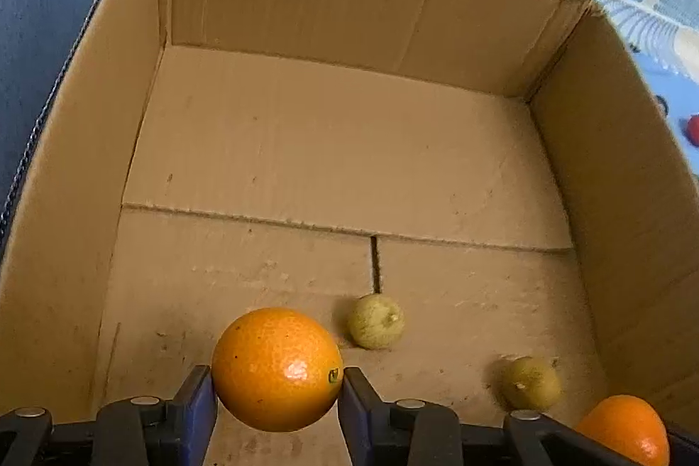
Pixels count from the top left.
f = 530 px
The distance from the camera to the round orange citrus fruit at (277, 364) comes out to 13.2 centimeters.
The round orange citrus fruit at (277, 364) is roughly 3.4 centimeters across.
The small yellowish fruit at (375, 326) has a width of 2.6 centimeters.
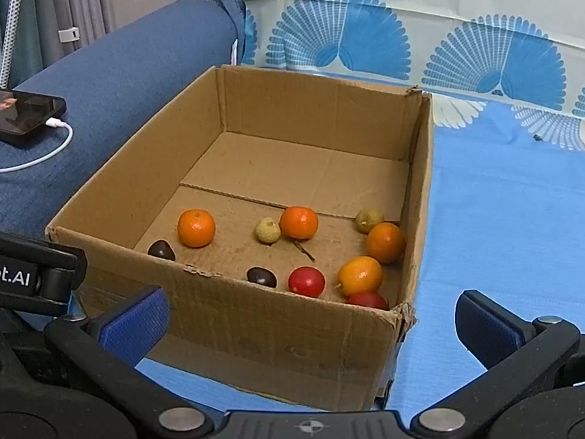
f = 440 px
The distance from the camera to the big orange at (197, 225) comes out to 41.6 centimeters.
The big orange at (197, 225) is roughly 3.9 centimeters across.
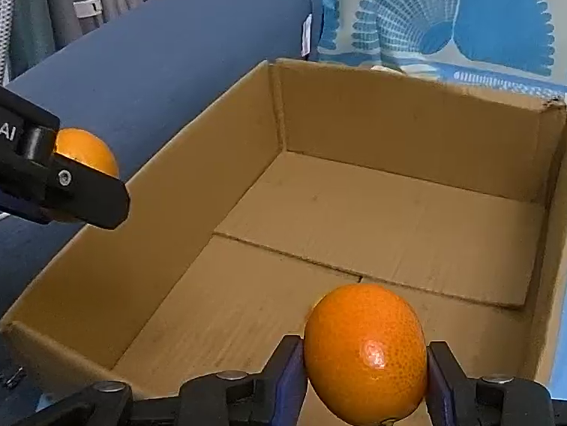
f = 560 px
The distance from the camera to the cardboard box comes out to 51.7 centimeters.
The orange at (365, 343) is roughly 3.3 centimeters across.
